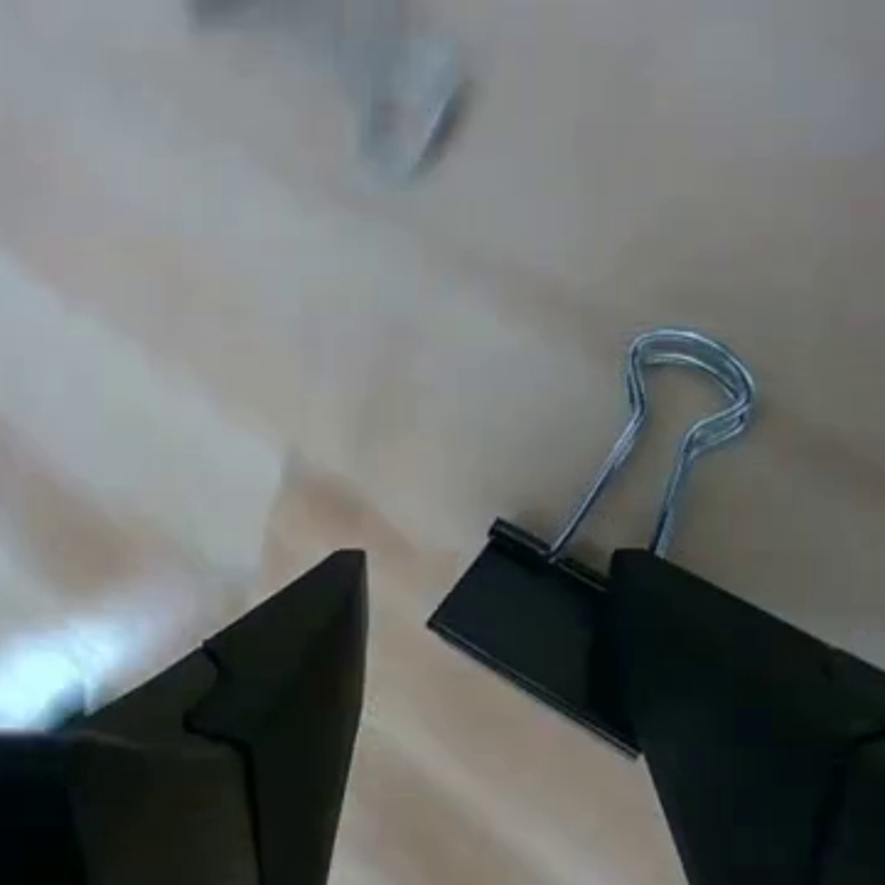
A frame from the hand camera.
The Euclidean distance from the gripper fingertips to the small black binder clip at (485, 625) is 0.4 inches.
